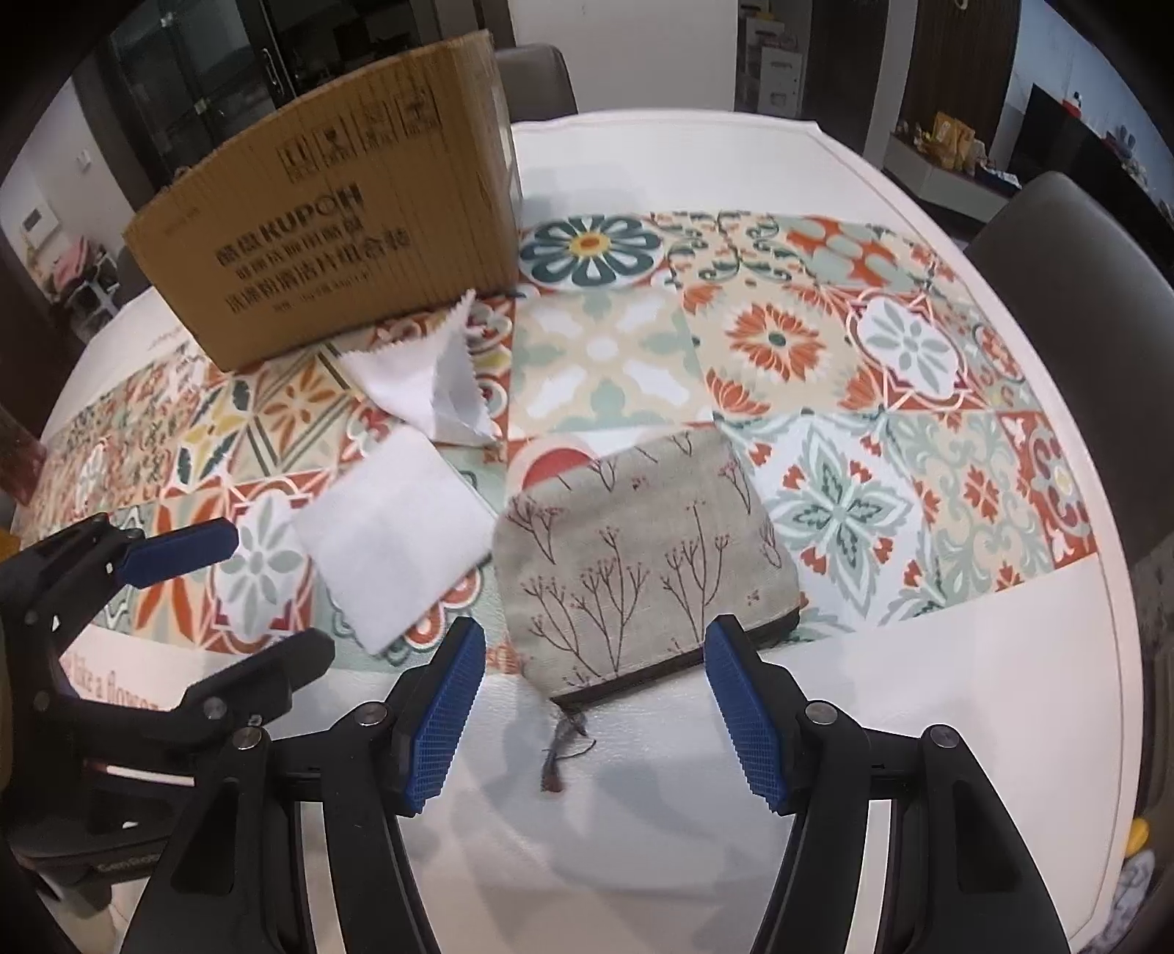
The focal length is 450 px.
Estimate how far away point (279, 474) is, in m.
0.202
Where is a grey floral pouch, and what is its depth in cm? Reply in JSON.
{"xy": [617, 558], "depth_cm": 15.1}
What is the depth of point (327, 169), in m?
0.140
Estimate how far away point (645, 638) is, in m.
0.145
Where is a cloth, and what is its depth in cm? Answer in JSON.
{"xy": [401, 528], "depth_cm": 17.6}
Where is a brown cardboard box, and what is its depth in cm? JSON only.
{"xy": [365, 203], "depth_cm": 16.5}
